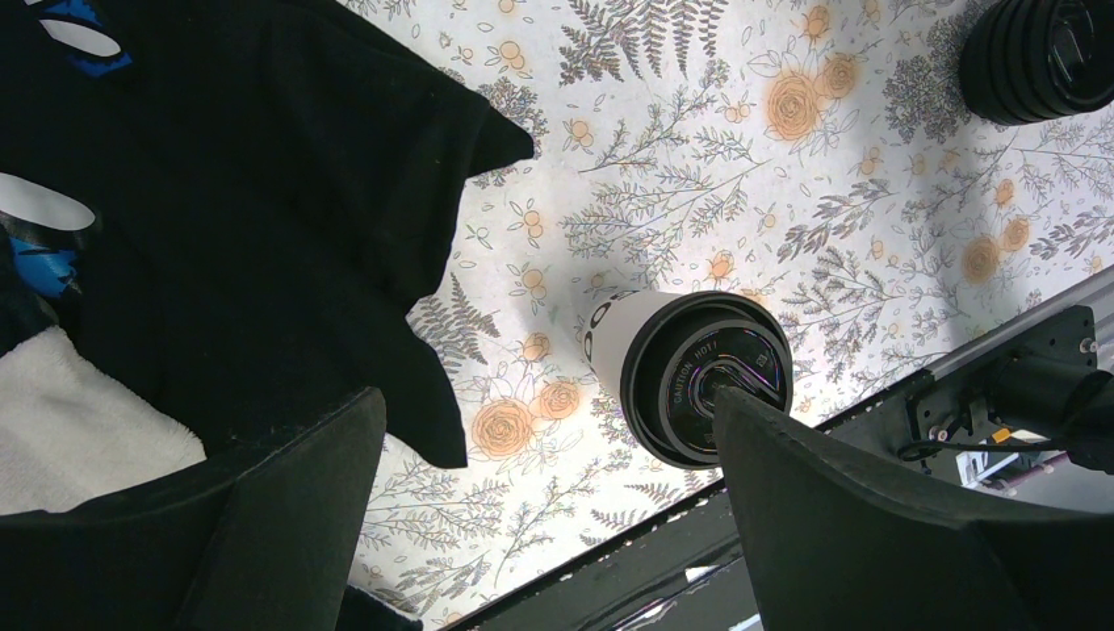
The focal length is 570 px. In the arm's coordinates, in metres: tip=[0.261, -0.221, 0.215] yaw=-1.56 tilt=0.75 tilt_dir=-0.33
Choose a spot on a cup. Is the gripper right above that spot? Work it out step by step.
Cup: at (674, 347)
Where the gripper would land: (454, 296)
Offset right in the image: about 0.082 m
Offset up in the image: about -0.011 m
Image right, in the arm's axes = (cos(yaw), sin(yaw)) = (cos(-1.56), sin(-1.56)) = (0.011, -1.000)
Image up, in the arm's axes = (-sin(yaw), cos(yaw)) = (1.000, 0.011)
Move = offset right * image right + offset up * image up = 0.082 * (0.011, -1.000) + (-0.011) * (1.000, 0.011) = (-0.010, -0.082) m
Target = tip + move = (0.261, -0.221) + (-0.010, -0.082) = (0.251, -0.303) m
Distance to move = sqrt((-0.010)^2 + (-0.082)^2) = 0.083 m
Lined up (within 0.02 m)? 0.083 >= 0.02, so no
